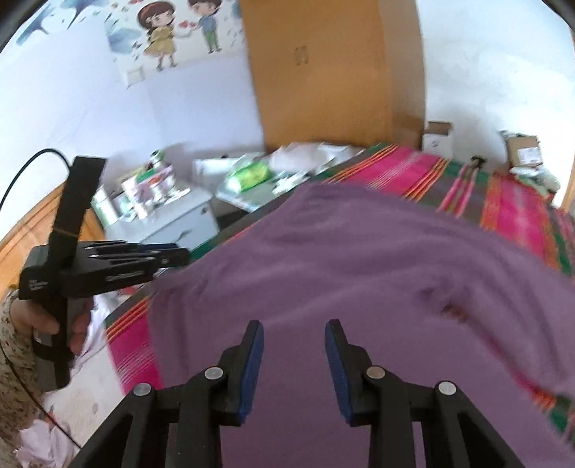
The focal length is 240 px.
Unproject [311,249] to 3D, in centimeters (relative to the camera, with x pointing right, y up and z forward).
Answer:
(2.7, -1.8, 26.9)

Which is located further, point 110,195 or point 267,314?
point 110,195

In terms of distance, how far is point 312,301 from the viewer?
8.30 inches

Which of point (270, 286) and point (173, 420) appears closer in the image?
point (173, 420)

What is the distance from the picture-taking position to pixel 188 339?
199 mm

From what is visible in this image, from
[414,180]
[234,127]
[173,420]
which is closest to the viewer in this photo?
[173,420]

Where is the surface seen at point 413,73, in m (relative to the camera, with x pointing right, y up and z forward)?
(0.603, 0.820, 0.878)

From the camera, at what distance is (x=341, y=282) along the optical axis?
0.720 ft

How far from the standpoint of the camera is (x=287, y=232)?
1.008 ft

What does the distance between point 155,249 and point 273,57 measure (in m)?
1.248

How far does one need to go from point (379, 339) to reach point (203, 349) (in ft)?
0.502

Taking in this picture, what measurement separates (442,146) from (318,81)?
738 mm

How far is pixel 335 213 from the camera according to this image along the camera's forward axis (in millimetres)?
321

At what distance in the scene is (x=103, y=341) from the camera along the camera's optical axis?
0.538m

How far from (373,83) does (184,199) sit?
0.854 meters

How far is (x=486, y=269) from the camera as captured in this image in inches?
7.62

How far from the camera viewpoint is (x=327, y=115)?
102.9cm

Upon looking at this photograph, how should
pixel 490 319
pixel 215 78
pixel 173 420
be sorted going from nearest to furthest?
pixel 173 420 → pixel 490 319 → pixel 215 78

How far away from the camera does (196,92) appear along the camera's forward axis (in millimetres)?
1060

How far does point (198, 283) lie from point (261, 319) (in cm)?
9.6

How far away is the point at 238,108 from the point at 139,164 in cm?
64.1

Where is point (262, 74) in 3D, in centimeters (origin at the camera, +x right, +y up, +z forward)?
(-14.3, 90.6, 114.3)

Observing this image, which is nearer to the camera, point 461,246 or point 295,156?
point 461,246
